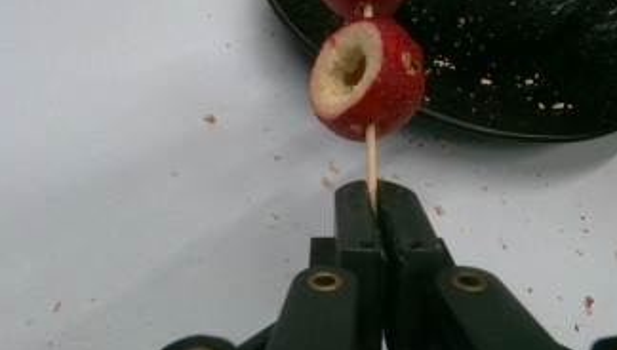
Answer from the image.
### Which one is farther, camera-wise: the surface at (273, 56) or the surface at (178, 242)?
the surface at (273, 56)

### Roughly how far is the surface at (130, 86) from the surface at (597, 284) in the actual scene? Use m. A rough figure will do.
approx. 0.20 meters

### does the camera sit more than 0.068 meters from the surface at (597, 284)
yes

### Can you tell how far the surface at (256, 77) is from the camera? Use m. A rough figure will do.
approx. 0.19 meters

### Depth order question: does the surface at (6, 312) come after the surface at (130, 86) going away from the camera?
no

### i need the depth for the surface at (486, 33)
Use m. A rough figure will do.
approx. 0.22 meters

